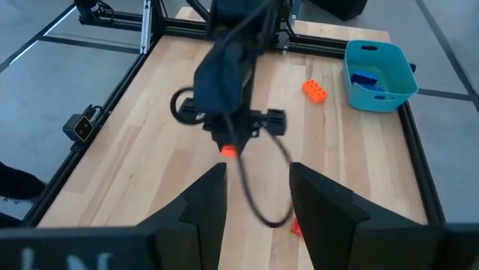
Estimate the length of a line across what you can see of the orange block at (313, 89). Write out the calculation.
Physical span ≈ 7.3 cm
Opposite edges: (305, 81), (324, 101)
Span in pixels = √((324 − 305)² + (101 − 81)²) = 28 px
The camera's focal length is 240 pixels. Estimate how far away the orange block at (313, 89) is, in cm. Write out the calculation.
Depth = focal length × physical span ÷ span in pixels = 240 × 7.3 ÷ 28 = 62.6 cm
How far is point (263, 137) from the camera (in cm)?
57.0
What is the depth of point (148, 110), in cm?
61.4
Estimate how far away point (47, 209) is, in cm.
46.7
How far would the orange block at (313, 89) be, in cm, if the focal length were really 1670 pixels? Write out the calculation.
Depth = focal length × physical span ÷ span in pixels = 1670 × 7.3 ÷ 28 = 435.4 cm
